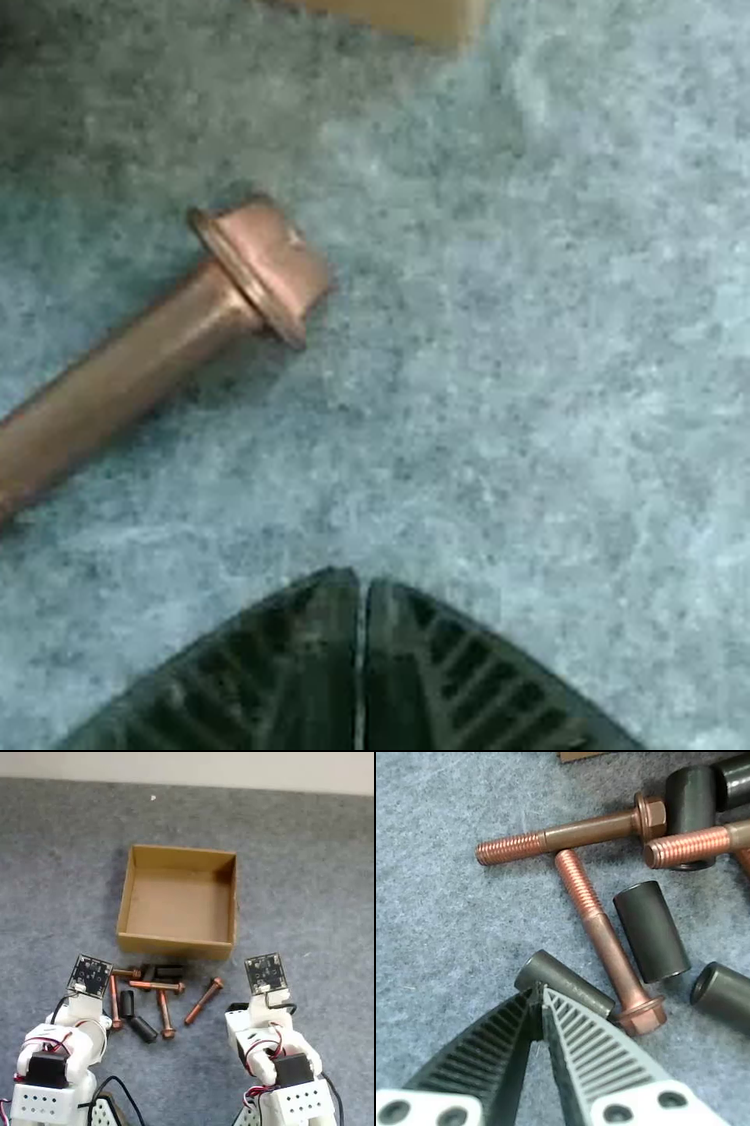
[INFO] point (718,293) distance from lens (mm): 148
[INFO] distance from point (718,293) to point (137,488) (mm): 74
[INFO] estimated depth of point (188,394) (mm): 149
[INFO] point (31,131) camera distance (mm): 158
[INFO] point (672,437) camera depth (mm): 144
